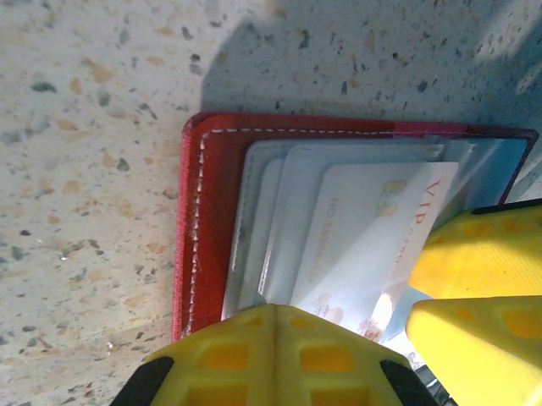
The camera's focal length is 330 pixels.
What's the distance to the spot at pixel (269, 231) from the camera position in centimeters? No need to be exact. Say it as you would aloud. eight centimetres
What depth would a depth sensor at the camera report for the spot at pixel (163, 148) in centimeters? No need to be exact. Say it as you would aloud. six centimetres
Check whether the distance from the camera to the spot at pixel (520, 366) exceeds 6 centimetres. yep
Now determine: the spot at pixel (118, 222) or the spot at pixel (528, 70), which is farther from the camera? the spot at pixel (528, 70)
